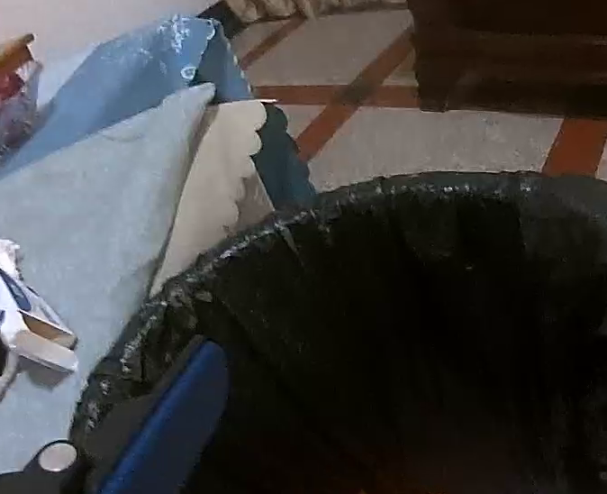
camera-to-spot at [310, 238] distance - 346 mm.
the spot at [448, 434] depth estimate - 400 mm.
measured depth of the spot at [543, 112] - 1214 mm.
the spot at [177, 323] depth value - 334 mm.
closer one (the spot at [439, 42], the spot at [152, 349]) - The spot at [152, 349].
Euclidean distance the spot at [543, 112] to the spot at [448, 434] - 1049 mm.
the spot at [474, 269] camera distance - 319 mm.
